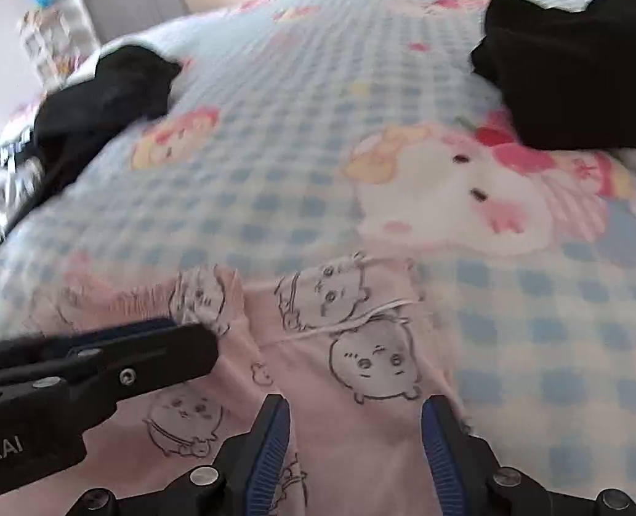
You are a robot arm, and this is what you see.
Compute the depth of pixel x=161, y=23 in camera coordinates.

2140 mm

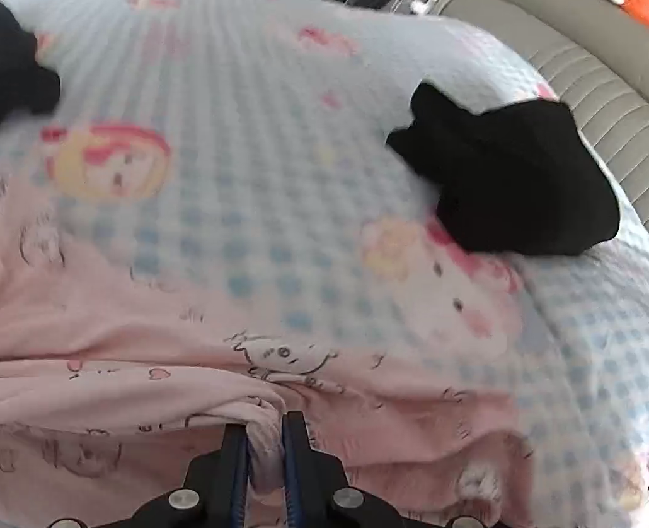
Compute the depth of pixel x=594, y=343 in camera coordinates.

350 mm

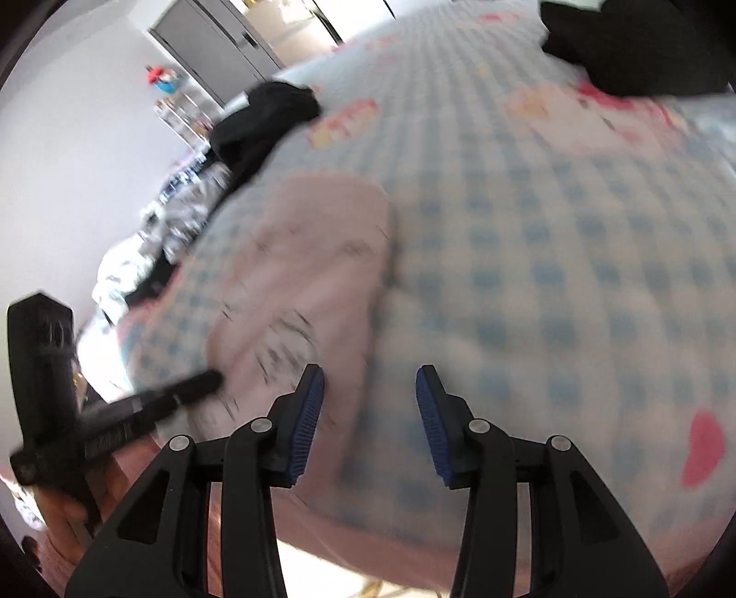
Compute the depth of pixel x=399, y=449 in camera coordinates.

113 mm

